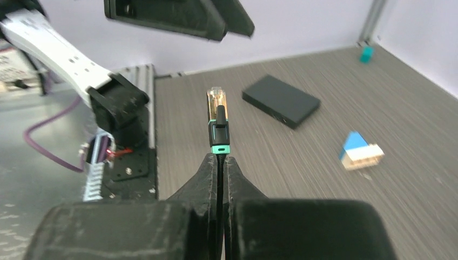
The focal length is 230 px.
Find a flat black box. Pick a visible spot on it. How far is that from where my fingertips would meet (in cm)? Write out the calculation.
Where the fingertips would meet: pixel (221, 161), depth ≈ 14.9 cm
Flat black box: pixel (281, 101), depth ≈ 53.7 cm
Forward = object depth - fingertip depth = 53.7 - 14.9 = 38.8 cm
Right of the fingertips ≈ 12.9 cm
Down from the fingertips ≈ -9.0 cm
Distance = sqrt(forward^2 + right^2 + down^2) = sqrt(38.8^2 + 12.9^2 + (-9.0)^2) = 41.9 cm
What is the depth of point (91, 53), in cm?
65.4
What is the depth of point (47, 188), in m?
0.44
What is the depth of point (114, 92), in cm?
39.8
